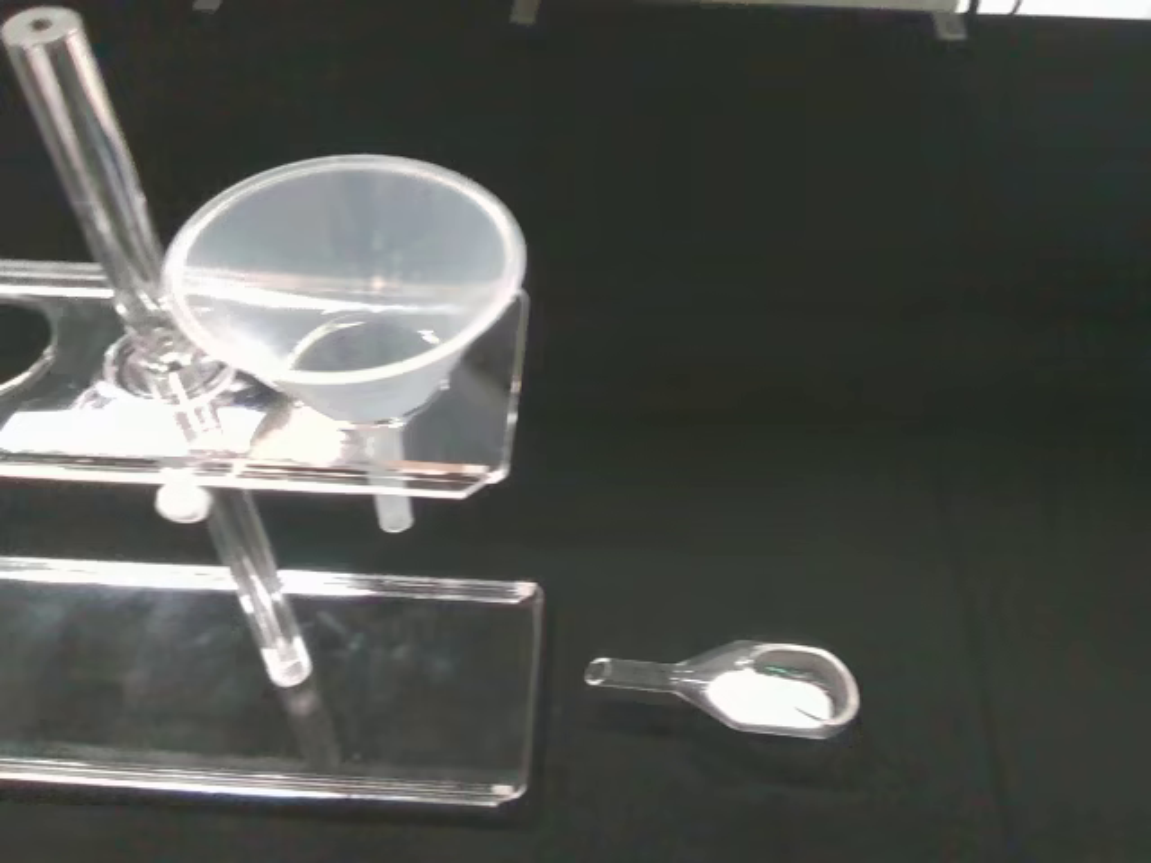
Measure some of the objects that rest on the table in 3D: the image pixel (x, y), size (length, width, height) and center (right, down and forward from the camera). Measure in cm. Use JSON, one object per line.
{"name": "clear plastic scoop", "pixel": [749, 685], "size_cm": [10.5, 2.9, 2.2], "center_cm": [5.8, 10.4, 43.8]}

